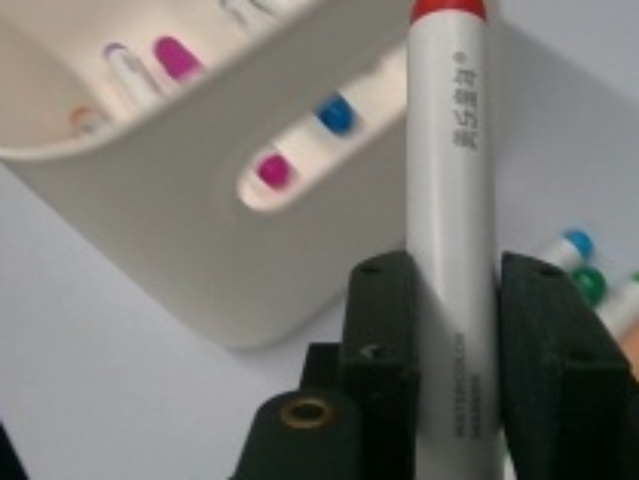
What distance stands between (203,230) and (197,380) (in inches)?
4.21

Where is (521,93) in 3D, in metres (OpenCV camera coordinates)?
(0.102, -0.074, 0.329)

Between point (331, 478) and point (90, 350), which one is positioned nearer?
point (331, 478)

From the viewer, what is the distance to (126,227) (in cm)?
19.2

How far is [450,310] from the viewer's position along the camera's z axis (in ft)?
0.311

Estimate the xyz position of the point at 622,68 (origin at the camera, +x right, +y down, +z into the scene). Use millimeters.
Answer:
(152, -86, 321)

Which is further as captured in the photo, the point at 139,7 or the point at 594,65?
the point at 139,7

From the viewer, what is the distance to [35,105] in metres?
0.356

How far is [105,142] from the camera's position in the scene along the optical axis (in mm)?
162

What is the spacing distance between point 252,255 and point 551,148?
0.529 feet

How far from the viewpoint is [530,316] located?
8.2cm

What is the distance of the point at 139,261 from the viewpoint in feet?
0.688

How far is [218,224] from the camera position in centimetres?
20.6

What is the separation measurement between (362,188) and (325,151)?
3.78 inches

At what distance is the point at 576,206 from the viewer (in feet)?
0.941

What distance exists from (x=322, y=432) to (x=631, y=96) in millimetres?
302

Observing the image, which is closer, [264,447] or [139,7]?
[264,447]

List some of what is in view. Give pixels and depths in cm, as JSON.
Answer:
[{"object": "red marker", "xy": [450, 178], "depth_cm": 10.7}, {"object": "white bin", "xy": [184, 178], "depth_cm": 18.5}]
